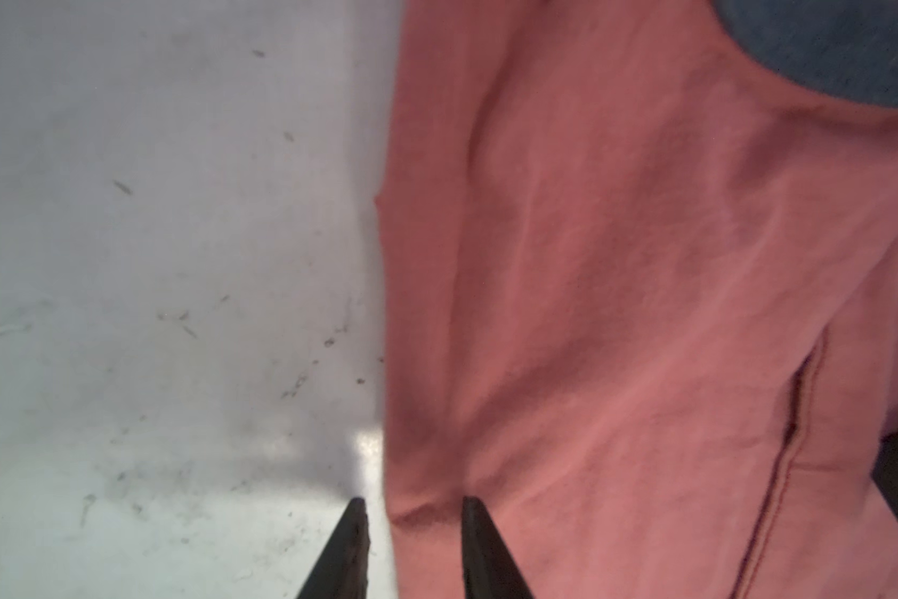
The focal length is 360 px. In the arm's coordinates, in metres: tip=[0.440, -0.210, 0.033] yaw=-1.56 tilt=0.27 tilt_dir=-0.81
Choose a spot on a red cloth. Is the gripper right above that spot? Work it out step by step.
Red cloth: at (660, 232)
Where the gripper would land: (419, 502)
Offset right in the image ≈ 0.061 m
Offset up in the image ≈ 0.069 m
Image right, in the arm's axes = (cos(yaw), sin(yaw)) = (cos(-1.56), sin(-1.56)) = (0.011, -1.000)
Image up, in the arm's axes = (-sin(yaw), cos(yaw)) = (1.000, 0.011)
Move = offset right × image right + offset up × image up = 0.061 × (0.011, -1.000) + 0.069 × (1.000, 0.011) = (0.070, -0.060) m
New position = tip + move = (0.440, -0.210) + (0.070, -0.060) = (0.510, -0.270) m
Distance to move = √(0.070² + (-0.060)²) = 0.092 m
Lined up (within 0.02 m)? 0.092 ≥ 0.02, so no
